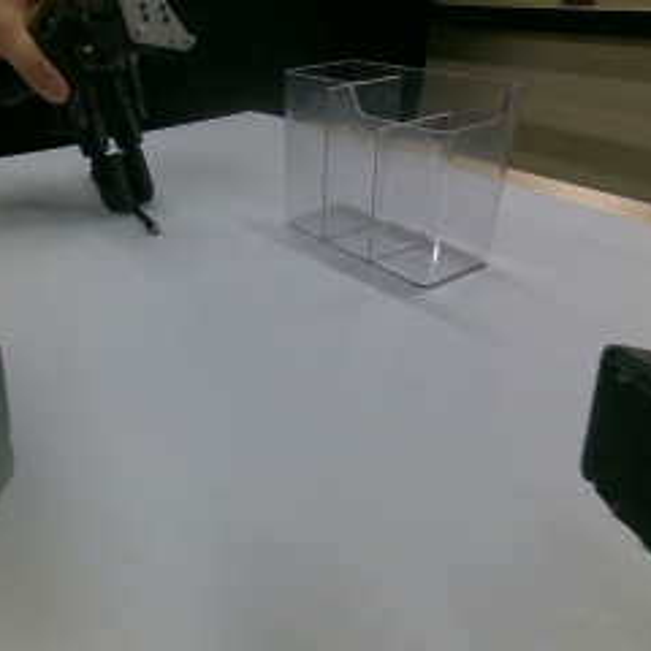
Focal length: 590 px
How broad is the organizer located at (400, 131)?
12.9 centimeters
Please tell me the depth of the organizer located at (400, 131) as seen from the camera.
29.7 centimeters
